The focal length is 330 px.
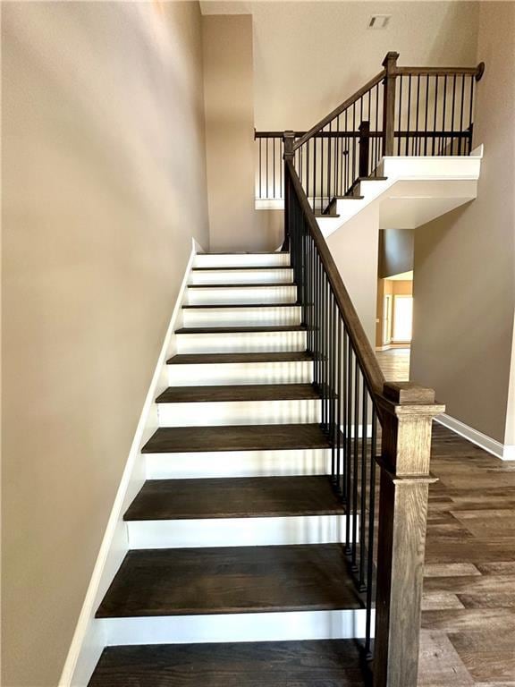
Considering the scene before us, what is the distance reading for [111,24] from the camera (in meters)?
1.35

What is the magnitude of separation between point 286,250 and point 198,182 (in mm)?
1229

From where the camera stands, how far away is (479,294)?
3.22 m

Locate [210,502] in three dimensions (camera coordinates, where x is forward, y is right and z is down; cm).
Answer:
(144, -21, 70)

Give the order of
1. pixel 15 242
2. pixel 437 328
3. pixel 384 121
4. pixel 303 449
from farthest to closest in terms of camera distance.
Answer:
pixel 437 328, pixel 384 121, pixel 303 449, pixel 15 242

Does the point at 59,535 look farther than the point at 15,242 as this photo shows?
Yes

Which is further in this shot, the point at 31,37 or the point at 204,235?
the point at 204,235

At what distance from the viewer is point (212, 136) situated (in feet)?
13.3

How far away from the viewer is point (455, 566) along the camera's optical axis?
1.69m

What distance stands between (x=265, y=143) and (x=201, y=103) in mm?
2452

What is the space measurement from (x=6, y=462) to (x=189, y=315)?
1870 millimetres

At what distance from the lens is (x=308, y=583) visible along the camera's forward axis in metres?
1.21

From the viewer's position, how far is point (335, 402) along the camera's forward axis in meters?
1.70

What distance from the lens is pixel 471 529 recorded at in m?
1.98

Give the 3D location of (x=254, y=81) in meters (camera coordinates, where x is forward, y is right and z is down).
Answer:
(5.05, -0.05, -4.04)

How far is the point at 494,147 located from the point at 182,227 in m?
2.92

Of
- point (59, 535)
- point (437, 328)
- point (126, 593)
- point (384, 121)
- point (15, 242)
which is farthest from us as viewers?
point (437, 328)

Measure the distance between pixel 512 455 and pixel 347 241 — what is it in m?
2.45

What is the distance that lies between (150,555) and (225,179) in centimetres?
410

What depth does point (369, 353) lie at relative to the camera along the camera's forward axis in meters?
1.13

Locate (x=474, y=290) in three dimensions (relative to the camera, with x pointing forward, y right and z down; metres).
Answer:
(3.30, 2.19, -0.54)

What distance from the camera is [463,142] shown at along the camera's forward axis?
5.03 metres

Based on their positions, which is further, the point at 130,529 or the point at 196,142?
the point at 196,142
